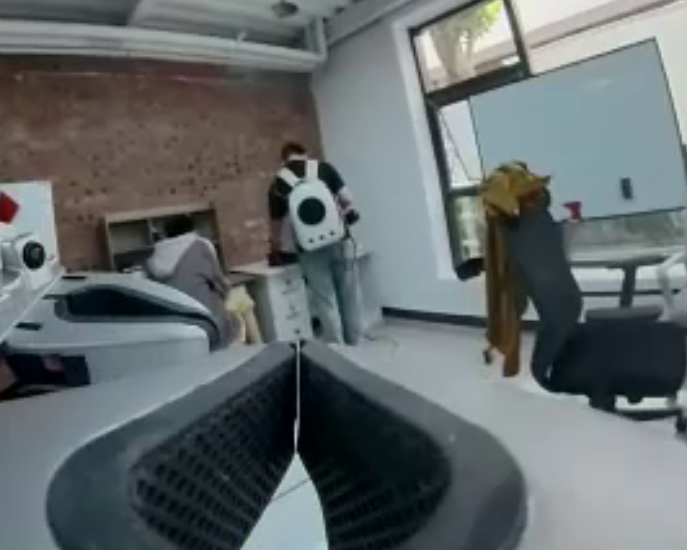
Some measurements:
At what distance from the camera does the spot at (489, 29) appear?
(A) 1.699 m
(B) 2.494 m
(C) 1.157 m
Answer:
B
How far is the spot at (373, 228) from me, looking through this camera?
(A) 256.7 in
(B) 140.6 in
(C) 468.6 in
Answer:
B
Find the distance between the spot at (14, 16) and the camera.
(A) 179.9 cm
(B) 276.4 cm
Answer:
A
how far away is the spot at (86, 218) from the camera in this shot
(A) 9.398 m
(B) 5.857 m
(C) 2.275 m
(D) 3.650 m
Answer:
C
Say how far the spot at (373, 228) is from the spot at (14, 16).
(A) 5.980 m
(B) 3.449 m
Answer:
B
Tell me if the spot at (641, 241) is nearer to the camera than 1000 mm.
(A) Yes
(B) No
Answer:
B
